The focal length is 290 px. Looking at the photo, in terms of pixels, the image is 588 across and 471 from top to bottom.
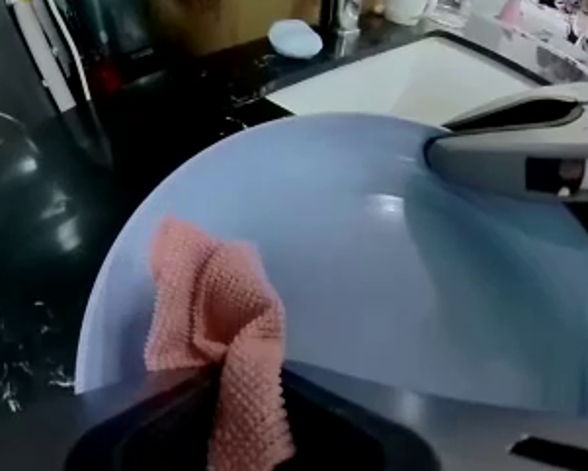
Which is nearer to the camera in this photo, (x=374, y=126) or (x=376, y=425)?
(x=376, y=425)

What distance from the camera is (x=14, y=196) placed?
0.160 m

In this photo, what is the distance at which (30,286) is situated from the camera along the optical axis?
0.412ft

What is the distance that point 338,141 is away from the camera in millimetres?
178

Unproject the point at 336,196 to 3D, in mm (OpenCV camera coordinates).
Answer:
(27, -24, 182)

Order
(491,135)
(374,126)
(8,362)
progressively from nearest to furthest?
1. (8,362)
2. (491,135)
3. (374,126)

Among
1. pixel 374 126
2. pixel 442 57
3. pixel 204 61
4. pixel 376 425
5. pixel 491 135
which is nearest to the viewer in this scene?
pixel 376 425

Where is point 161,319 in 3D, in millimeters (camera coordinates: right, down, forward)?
(-49, 32, 101)

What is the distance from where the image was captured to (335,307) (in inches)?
6.51

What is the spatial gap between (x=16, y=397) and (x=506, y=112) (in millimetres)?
312

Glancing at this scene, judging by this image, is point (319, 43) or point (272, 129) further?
point (319, 43)

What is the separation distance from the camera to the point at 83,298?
0.128 meters

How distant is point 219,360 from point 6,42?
414 millimetres

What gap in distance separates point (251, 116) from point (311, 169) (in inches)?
3.59

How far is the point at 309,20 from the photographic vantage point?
383 mm

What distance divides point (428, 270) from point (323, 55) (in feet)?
0.913

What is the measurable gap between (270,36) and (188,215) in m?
0.279

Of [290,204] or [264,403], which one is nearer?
[264,403]

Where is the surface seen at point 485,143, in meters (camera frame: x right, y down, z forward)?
(0.107, -0.049, 0.149)

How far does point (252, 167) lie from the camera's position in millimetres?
161

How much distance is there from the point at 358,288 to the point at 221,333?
9.2 centimetres

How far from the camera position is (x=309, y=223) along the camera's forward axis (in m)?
0.176

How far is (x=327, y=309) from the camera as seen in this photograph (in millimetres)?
164
